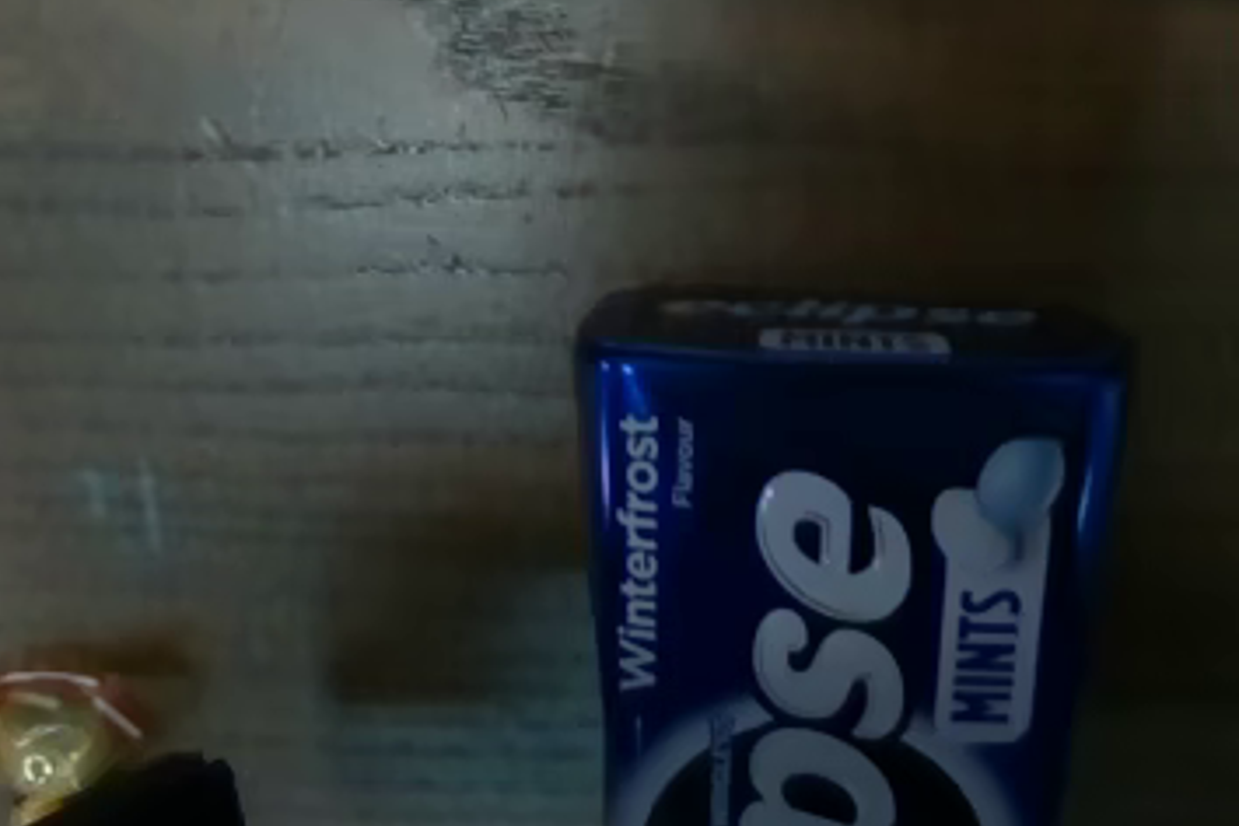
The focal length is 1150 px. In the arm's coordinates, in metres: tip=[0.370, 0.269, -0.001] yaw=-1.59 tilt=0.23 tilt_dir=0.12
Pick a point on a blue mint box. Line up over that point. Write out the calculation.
Blue mint box: at (855, 652)
Spot straight below the gripper: (788, 768)
Offset right in the image ~ 0.005 m
Offset up in the image ~ 0.019 m
Image right, in the arm's axes = (cos(yaw), sin(yaw)) = (cos(-1.59), sin(-1.59)) = (-0.019, -1.000)
Image up, in the arm's axes = (-sin(yaw), cos(yaw)) = (1.000, -0.019)
Move = offset right * image right + offset up * image up = 0.005 * (-0.019, -1.000) + 0.019 * (1.000, -0.019) = (0.019, -0.005) m
Target = tip + move = (0.370, 0.269) + (0.019, -0.005) = (0.389, 0.264) m
Length of the move = sqrt(0.019**2 + (-0.005)**2) = 0.01965 m
Lined up to begin with (within 0.02 m)? 0.01965 < 0.02, so yes
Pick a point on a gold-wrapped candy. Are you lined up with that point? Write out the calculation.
Gold-wrapped candy: at (50, 736)
Spot straight below the gripper: (788, 768)
Offset right in the image ~ -0.070 m
Offset up in the image ~ -0.003 m
Image right, in the arm's axes = (cos(yaw), sin(yaw)) = (cos(-1.59), sin(-1.59)) = (-0.019, -1.000)
Image up, in the arm's axes = (-sin(yaw), cos(yaw)) = (1.000, -0.019)
Move = offset right * image right + offset up * image up = -0.070 * (-0.019, -1.000) + (-0.003) * (1.000, -0.019) = (-0.002, 0.070) m
Target = tip + move = (0.370, 0.269) + (-0.002, 0.070) = (0.368, 0.339) m
Length of the move = sqrt((-0.002)**2 + 0.070**2) = 0.070 m
Lined up (within 0.02 m)? 0.070 >= 0.02, so no
